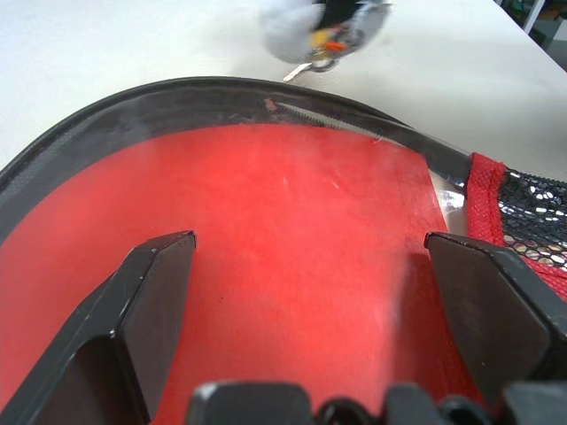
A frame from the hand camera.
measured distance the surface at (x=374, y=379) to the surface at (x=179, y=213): 3 inches
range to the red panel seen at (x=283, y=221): 4 inches
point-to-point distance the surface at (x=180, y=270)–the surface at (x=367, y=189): 3 inches
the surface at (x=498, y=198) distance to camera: 5 inches
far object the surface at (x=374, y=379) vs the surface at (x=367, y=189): the surface at (x=367, y=189)
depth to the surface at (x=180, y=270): 3 inches
